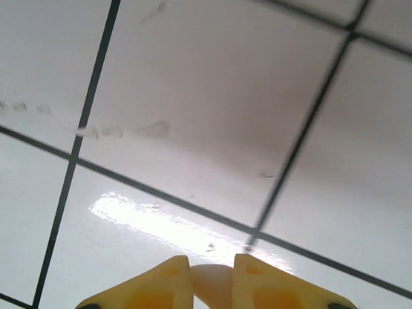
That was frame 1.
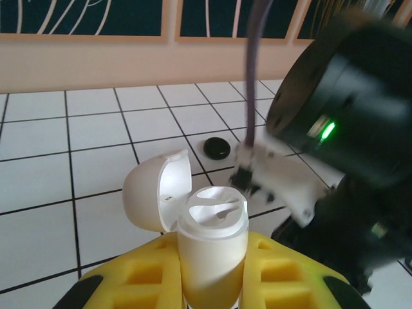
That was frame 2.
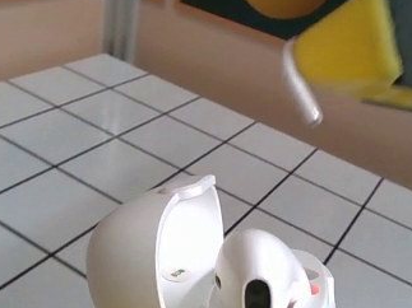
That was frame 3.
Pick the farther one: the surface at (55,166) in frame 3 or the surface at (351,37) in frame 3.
The surface at (55,166) in frame 3 is more distant.
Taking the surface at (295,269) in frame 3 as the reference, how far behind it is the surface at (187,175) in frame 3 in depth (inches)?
20.6 inches behind.
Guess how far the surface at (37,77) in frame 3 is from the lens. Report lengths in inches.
Roughly 29.5 inches from the viewpoint.
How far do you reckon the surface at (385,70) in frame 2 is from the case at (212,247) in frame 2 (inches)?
3.6 inches
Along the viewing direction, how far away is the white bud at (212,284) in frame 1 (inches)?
3.6 inches.
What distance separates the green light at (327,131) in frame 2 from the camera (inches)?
I'd say 4.2 inches.
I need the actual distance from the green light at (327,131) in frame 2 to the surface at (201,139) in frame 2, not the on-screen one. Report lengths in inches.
approx 15.2 inches
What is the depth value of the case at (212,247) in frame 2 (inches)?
Close to 2.6 inches.
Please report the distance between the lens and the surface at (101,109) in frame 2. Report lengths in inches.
20.0 inches, roughly.
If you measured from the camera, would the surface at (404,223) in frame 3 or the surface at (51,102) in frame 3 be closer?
That would be the surface at (404,223) in frame 3.
